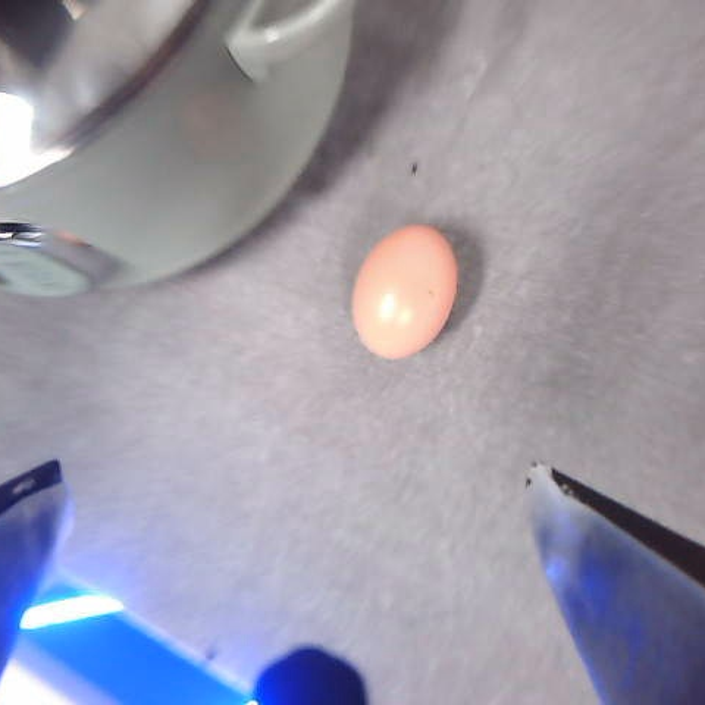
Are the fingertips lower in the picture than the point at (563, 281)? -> Yes.
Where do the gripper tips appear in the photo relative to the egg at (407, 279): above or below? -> Below.
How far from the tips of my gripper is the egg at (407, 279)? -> 15.7 centimetres.
